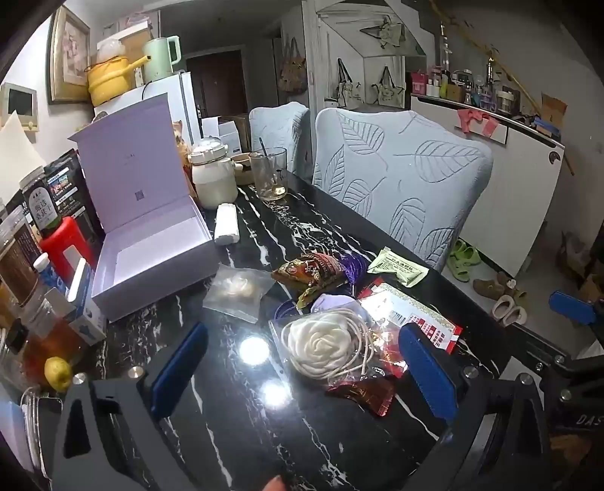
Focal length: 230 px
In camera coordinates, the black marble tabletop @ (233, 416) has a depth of 7.1 in.
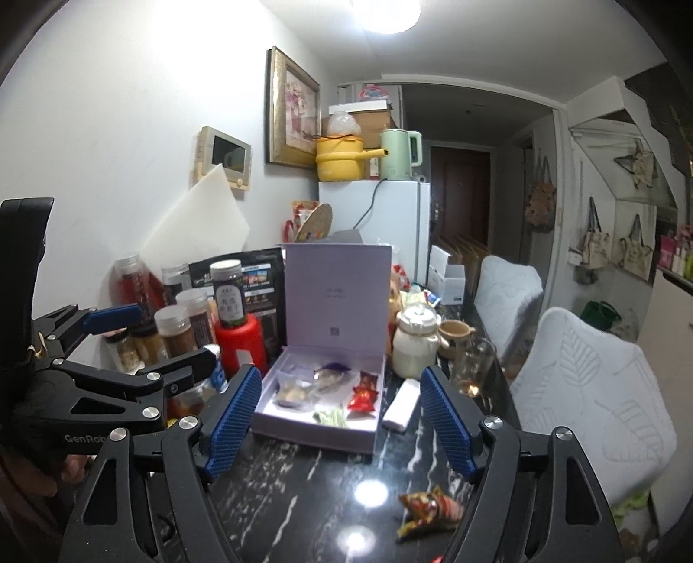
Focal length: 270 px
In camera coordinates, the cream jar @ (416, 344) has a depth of 20.0 in.
